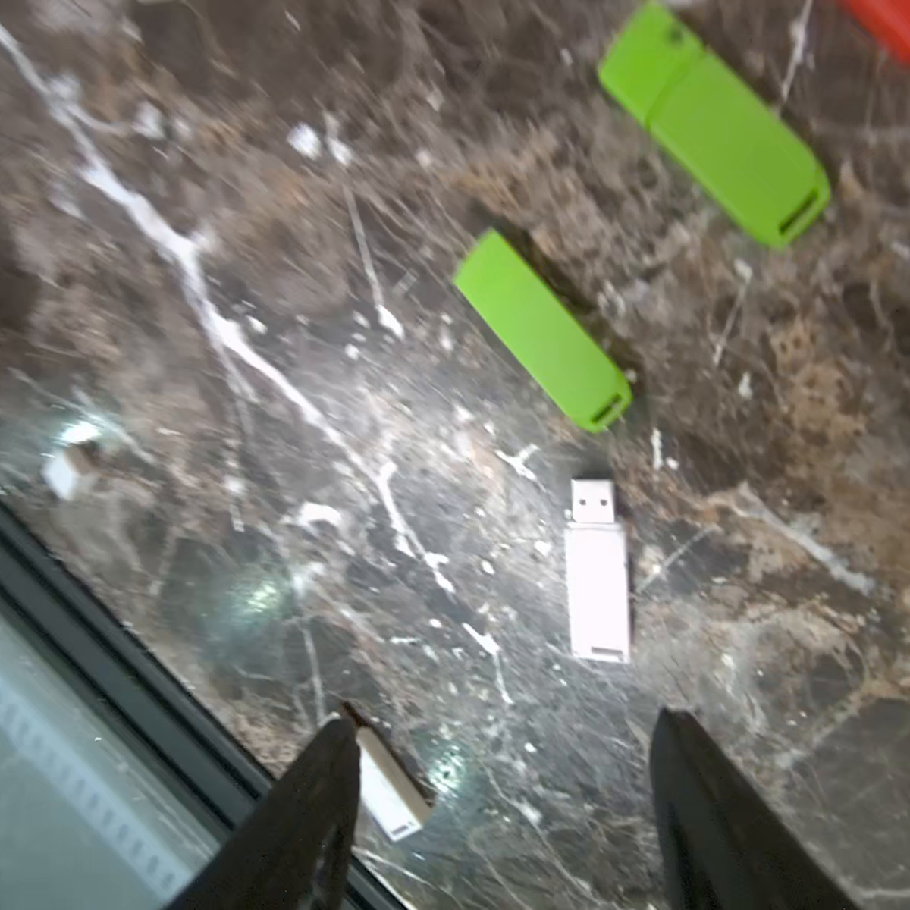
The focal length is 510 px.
For the jaws to reach the green drive, they need to travel 0.008 m to the right, 0.054 m up and 0.075 m forward.
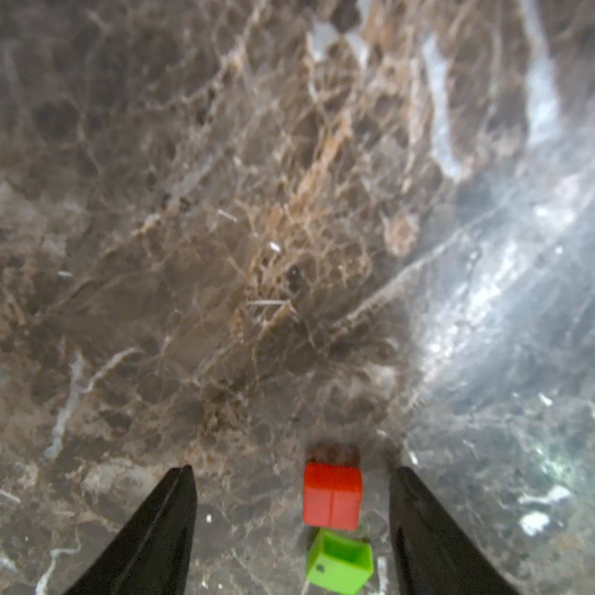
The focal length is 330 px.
For the jaws to reach the red cap located at (x=332, y=495), they need to travel 0.012 m to the right, 0.001 m down and 0.001 m back.
